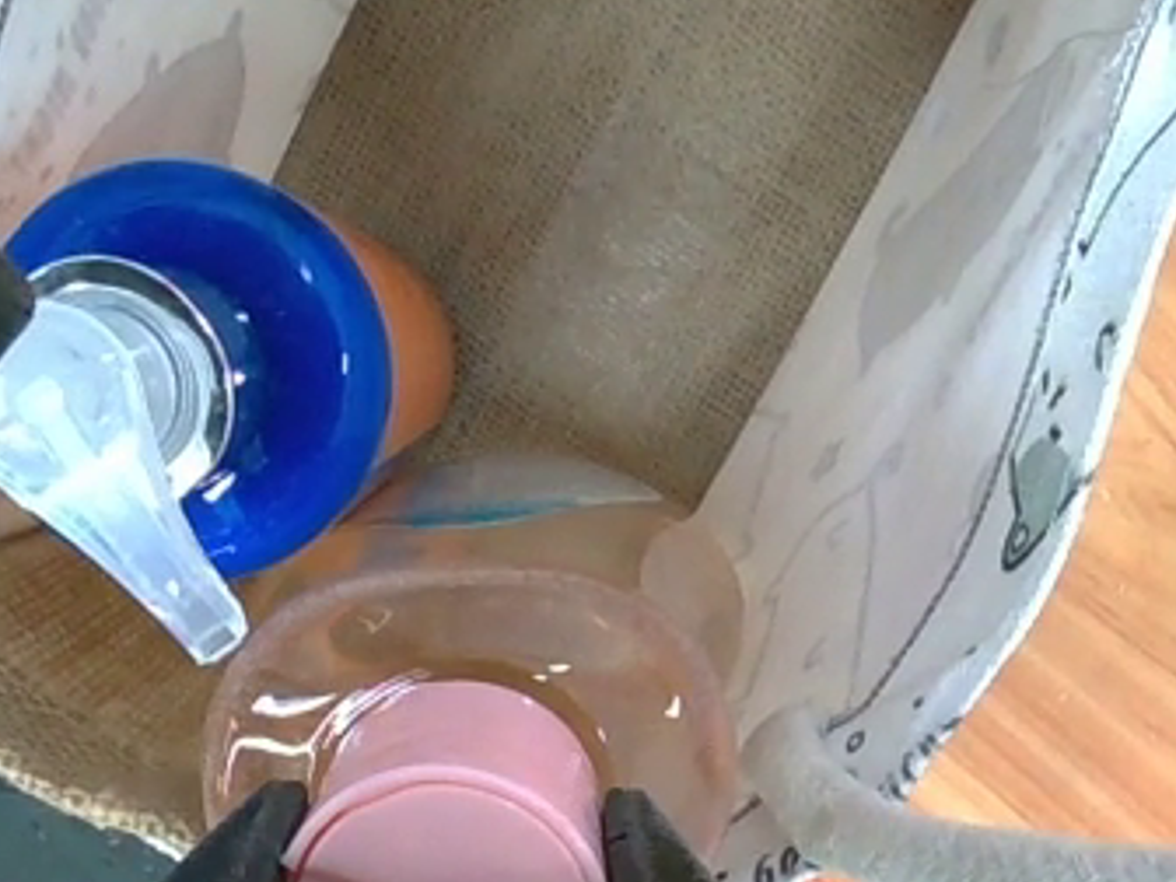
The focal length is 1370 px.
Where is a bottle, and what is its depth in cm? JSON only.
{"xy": [225, 358], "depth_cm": 15.7}
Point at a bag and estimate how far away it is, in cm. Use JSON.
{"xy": [614, 68], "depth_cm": 29.0}
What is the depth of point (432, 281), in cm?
30.2
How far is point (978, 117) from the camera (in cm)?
24.9
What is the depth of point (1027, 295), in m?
0.185
